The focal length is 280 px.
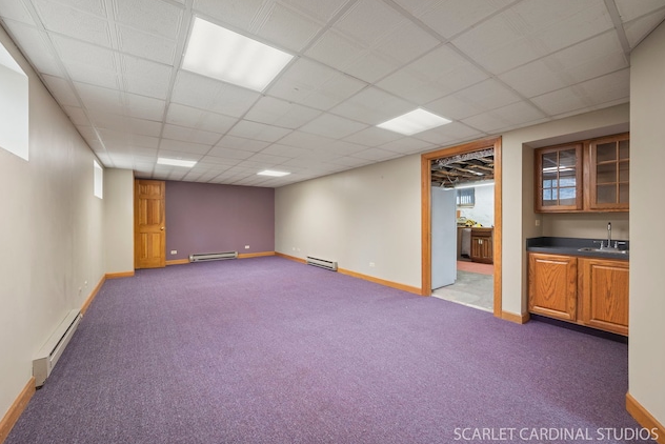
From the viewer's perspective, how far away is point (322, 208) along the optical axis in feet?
24.0

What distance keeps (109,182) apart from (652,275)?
26.7 ft

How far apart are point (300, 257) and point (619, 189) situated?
22.3 ft

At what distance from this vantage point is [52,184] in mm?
2623

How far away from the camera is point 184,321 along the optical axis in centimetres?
354

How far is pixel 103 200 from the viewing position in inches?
229

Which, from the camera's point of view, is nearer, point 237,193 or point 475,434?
point 475,434

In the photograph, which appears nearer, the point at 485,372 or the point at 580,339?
the point at 485,372

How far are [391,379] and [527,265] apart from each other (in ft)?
8.11

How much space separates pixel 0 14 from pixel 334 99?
2121 mm

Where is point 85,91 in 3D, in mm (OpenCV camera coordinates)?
(-2155, -1146, 2438)

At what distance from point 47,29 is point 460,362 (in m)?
3.83

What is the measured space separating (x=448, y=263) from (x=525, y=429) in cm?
387

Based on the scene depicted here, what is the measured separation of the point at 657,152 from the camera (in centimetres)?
167

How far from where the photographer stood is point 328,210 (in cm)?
709

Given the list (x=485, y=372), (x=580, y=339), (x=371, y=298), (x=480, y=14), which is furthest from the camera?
(x=371, y=298)

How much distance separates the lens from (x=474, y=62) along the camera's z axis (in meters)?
1.99

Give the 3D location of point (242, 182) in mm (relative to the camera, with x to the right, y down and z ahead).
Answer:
(-2690, -1183, 8337)

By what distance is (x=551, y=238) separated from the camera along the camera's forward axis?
3766mm

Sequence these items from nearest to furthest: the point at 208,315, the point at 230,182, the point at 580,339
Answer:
1. the point at 580,339
2. the point at 208,315
3. the point at 230,182

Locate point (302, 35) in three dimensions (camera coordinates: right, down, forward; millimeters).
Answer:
(-183, -1142, 1699)

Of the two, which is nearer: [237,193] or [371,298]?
[371,298]

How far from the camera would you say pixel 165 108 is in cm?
281
